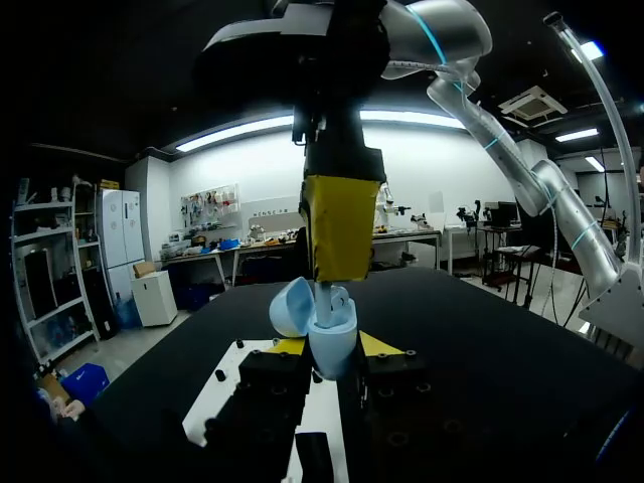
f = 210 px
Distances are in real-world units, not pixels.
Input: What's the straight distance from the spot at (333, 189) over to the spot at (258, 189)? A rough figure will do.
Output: 324cm
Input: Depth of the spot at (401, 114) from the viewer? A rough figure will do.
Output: 242cm
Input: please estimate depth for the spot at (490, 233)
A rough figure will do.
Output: 253cm
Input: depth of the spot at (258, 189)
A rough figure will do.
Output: 294cm
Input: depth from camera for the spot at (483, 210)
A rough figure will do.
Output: 292cm
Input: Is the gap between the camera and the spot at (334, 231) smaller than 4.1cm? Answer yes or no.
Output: no
